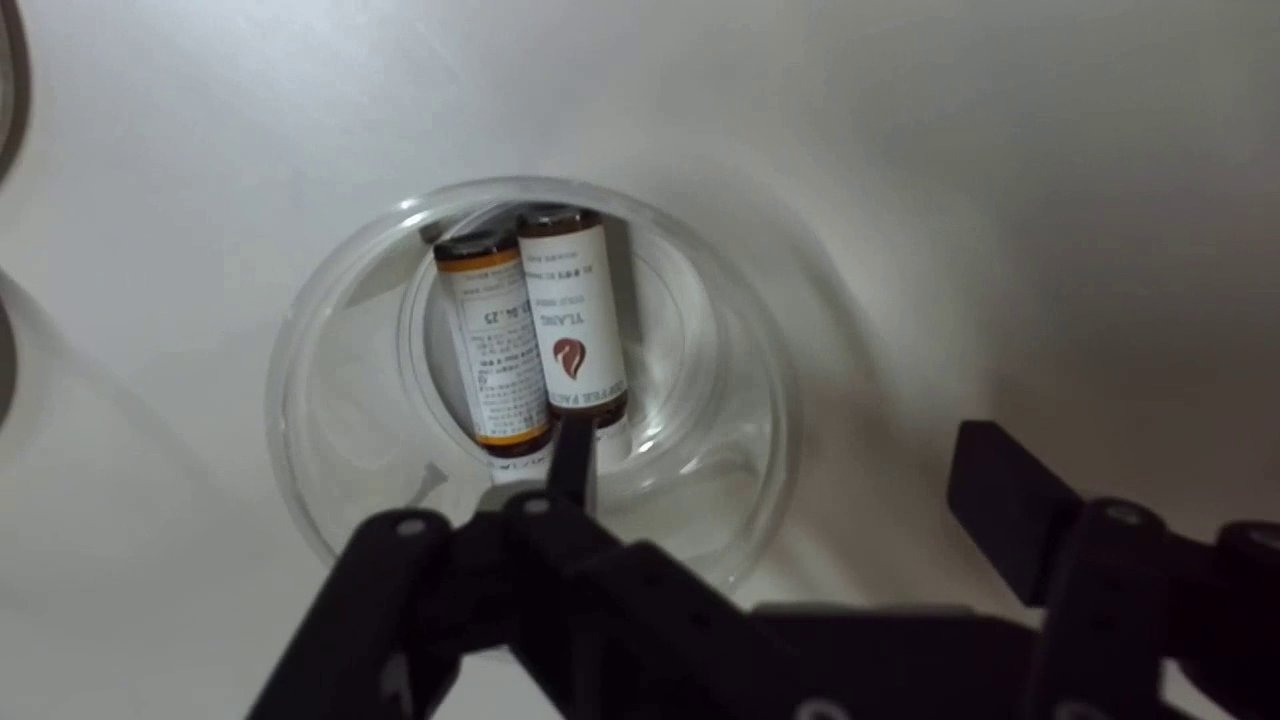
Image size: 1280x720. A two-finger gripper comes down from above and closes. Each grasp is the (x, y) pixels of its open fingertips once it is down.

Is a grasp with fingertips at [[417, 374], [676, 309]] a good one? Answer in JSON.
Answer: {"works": true}

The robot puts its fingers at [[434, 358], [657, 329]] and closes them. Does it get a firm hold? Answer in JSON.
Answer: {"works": true}

